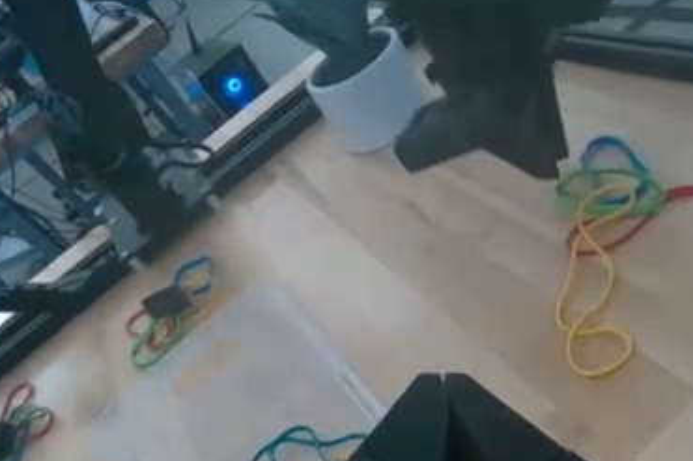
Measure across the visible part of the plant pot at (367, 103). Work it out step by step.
Actual size ≈ 9.6 cm
Opposite edges: (327, 121), (414, 65)
Size in the image = √((414 - 327)² + (121 - 65)²) = 103 px
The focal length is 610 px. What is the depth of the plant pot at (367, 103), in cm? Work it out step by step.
Depth = focal length × actual size / size in the image = 610 × 9.6 / 103 = 56.9 cm
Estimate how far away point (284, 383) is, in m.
0.427
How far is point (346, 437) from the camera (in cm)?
36.2
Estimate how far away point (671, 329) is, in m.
0.310
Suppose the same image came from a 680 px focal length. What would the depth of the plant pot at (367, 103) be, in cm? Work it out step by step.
Depth = focal length × actual size / size in the image = 680 × 9.6 / 103 = 63.4 cm
